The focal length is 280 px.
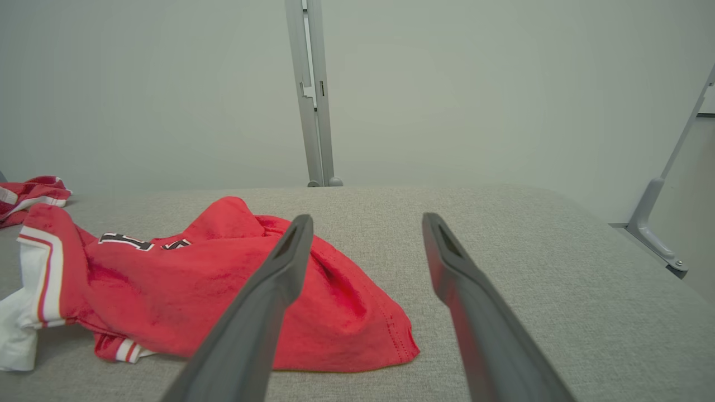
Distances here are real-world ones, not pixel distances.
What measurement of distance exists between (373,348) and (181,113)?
685 mm

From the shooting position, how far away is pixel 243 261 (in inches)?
8.71

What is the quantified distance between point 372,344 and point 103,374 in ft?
0.69

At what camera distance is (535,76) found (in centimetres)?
56.3

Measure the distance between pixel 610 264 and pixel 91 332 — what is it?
0.52 metres

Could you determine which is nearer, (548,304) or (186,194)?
(548,304)

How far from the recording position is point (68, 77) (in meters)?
0.60

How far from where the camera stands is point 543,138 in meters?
0.62

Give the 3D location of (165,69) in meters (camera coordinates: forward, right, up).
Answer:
(0.594, -0.424, 0.290)

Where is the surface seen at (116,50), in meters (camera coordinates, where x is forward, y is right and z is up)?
(0.575, -0.527, 0.328)

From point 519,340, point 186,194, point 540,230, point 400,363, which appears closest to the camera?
point 519,340

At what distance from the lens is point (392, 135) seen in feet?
2.10

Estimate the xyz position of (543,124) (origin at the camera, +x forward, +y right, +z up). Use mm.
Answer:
(607, 418, 169)

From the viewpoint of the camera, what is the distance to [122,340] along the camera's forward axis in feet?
0.70

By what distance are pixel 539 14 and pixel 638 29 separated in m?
0.21

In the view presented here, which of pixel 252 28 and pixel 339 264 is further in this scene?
pixel 252 28

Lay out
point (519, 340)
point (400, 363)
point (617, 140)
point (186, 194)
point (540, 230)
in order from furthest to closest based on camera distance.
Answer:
point (617, 140) → point (186, 194) → point (540, 230) → point (400, 363) → point (519, 340)

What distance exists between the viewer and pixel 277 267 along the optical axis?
8.3cm

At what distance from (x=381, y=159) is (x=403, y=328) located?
0.49 m

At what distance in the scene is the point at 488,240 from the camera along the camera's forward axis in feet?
1.05

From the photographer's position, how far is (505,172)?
665 millimetres

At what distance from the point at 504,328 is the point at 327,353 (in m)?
0.17

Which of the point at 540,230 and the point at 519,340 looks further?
the point at 540,230
